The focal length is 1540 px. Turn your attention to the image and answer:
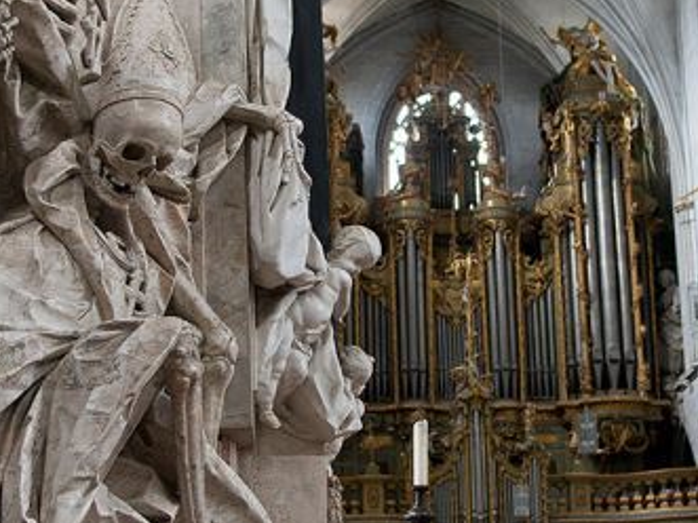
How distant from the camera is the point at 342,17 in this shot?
24.1 meters

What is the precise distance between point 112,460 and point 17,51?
3.07 feet

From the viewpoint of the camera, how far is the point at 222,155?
3974 mm

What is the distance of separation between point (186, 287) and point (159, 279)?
8cm

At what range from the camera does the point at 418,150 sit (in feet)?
74.1

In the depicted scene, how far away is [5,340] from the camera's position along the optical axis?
2.75m

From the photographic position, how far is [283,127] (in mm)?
4111

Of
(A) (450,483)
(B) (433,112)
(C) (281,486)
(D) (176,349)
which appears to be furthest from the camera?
(B) (433,112)

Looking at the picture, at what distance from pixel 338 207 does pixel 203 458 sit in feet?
57.5

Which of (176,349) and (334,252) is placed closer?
(176,349)

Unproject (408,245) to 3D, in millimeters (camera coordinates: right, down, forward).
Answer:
(818, -220, 21313)

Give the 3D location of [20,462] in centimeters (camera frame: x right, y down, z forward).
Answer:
(-56, 34, 263)

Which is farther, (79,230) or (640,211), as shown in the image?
(640,211)

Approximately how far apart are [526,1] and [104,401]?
847 inches

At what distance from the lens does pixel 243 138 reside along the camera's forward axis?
4.06m

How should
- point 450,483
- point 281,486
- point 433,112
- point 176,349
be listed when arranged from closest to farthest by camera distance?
point 176,349, point 281,486, point 450,483, point 433,112

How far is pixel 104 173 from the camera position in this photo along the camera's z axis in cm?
325

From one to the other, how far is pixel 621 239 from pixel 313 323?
1656 centimetres

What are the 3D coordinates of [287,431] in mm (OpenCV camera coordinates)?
(-180, 500, 4534)

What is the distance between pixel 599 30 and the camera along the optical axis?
68.8ft

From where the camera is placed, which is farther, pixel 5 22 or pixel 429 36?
pixel 429 36

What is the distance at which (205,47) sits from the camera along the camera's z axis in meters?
4.21

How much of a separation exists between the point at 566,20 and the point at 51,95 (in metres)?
20.5
